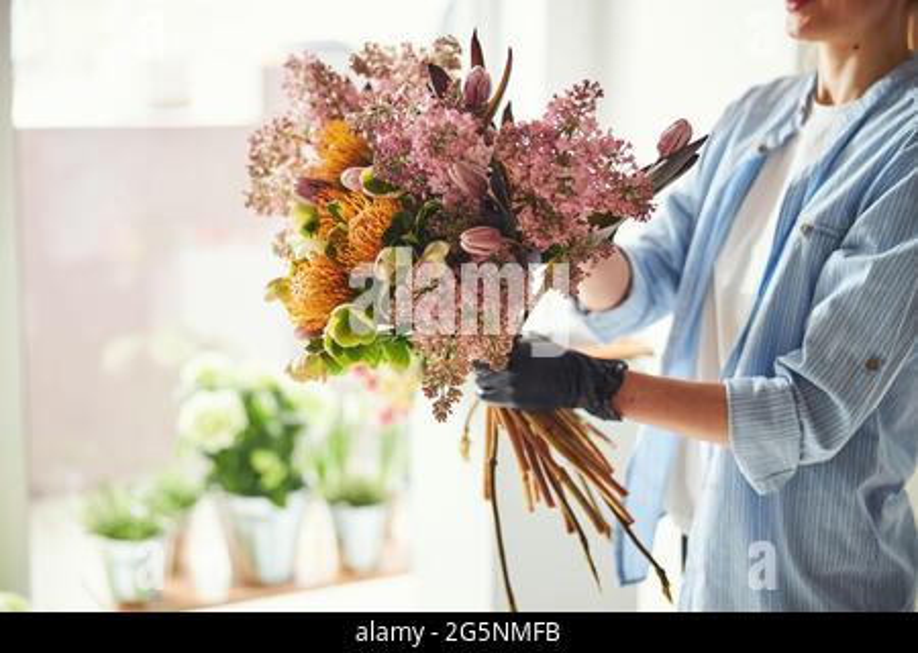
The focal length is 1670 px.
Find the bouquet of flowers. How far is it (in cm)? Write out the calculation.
Location: (447, 235)
Endpoints: (313, 56), (664, 586)
Apparent size = sqrt((664 - 313)**2 + (586 - 56)**2) = 636 px
True size ~ 57.6 cm
Depth = focal length * true size / apparent size = 1670 * 57.6 / 636 = 151.2 cm
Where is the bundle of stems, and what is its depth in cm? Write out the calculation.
Location: (557, 478)
Endpoints: (476, 403), (670, 598)
Apparent size = sqrt((670 - 476)**2 + (598 - 403)**2) = 275 px
True size ~ 28.3 cm
Depth = focal length * true size / apparent size = 1670 * 28.3 / 275 = 171.9 cm
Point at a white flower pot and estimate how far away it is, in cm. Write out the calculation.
Location: (262, 537)
Endpoints: (256, 496), (270, 584)
Apparent size = sqrt((270 - 256)**2 + (584 - 496)**2) = 89 px
True size ~ 12.0 cm
Depth = focal length * true size / apparent size = 1670 * 12.0 / 89 = 225.2 cm
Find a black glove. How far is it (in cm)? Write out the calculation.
Location: (551, 380)
Endpoints: (476, 376), (621, 384)
Apparent size = sqrt((621 - 476)**2 + (384 - 376)**2) = 145 px
True size ~ 14.3 cm
Depth = focal length * true size / apparent size = 1670 * 14.3 / 145 = 164.7 cm
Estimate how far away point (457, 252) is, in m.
1.502
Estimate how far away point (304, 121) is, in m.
1.626
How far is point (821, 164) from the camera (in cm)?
165.1
